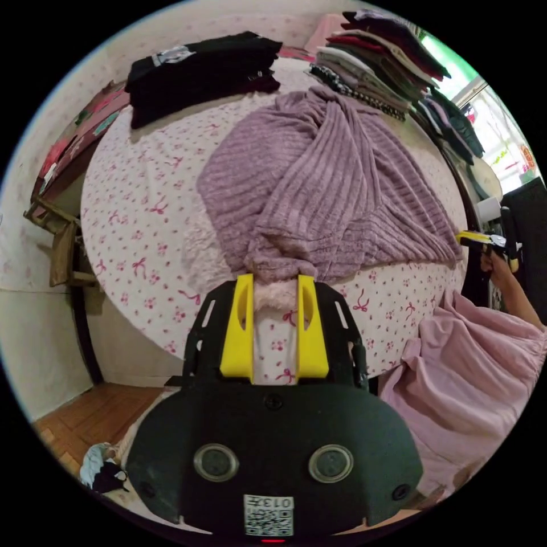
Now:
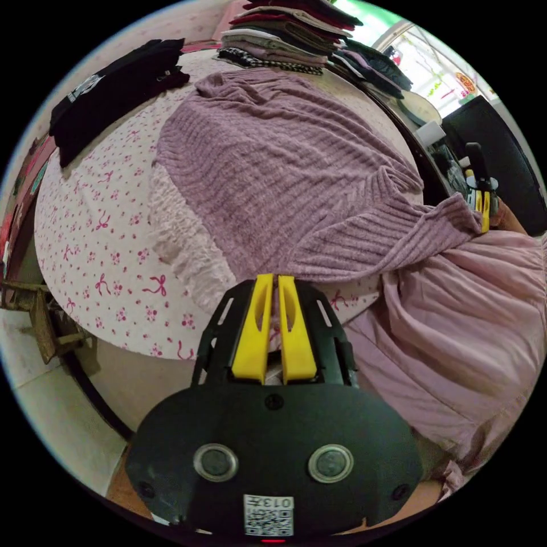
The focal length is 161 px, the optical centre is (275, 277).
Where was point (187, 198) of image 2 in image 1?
moved
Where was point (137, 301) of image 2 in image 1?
[170, 298]
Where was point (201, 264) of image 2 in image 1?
moved
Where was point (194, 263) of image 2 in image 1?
moved
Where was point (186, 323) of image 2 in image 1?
hidden
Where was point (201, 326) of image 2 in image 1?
hidden
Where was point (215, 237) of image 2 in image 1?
moved
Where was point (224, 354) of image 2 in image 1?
on the gripper
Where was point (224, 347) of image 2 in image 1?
on the gripper
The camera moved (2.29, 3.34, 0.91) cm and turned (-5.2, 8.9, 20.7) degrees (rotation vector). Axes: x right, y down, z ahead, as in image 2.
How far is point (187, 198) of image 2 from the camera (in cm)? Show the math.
In image 1: it moved, so can't triangulate
Estimated depth ≈ 17.4 cm
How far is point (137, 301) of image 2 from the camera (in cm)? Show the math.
In image 1: (170, 298)
Lens distortion: too large to triangulate
Estimated depth ≈ 15.2 cm
